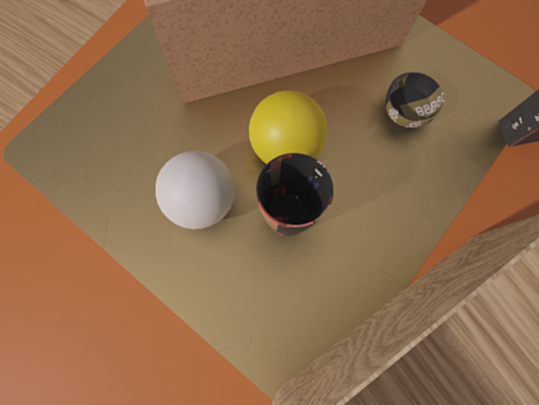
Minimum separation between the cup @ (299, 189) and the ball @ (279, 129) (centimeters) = 1.0
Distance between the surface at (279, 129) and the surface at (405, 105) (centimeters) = 14.9
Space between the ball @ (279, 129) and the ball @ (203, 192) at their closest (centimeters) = 2.8
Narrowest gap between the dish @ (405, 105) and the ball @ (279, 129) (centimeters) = 6.8
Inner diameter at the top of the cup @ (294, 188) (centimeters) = 5.2
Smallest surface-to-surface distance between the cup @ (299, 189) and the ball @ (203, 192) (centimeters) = 2.3
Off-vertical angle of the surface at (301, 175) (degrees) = 6
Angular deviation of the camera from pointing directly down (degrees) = 15
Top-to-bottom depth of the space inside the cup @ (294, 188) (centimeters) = 7.5
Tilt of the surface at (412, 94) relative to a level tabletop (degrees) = 0
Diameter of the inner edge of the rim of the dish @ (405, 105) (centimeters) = 4.9
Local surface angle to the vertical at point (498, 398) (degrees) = 90
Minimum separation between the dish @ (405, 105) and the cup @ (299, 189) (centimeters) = 11.2
